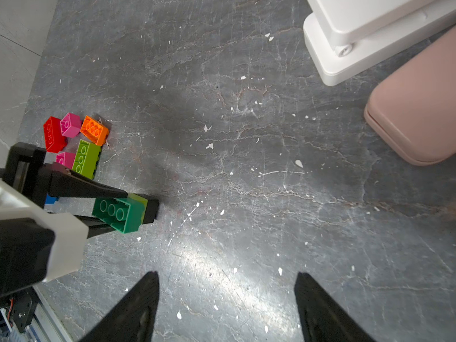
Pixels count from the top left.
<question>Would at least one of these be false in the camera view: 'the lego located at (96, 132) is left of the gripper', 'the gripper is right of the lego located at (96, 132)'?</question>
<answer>No.</answer>
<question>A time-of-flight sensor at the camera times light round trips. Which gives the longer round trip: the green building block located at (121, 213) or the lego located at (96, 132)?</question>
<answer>The lego.</answer>
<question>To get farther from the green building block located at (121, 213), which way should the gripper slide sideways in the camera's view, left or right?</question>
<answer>Right.</answer>
